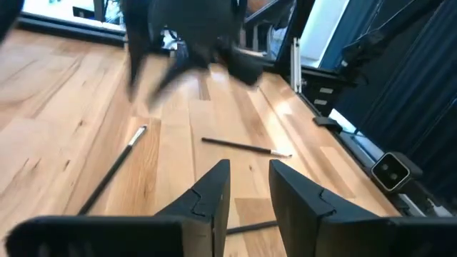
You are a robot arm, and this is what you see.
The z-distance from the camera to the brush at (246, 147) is 35 cm.
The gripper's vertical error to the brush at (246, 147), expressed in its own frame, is 9 cm down.
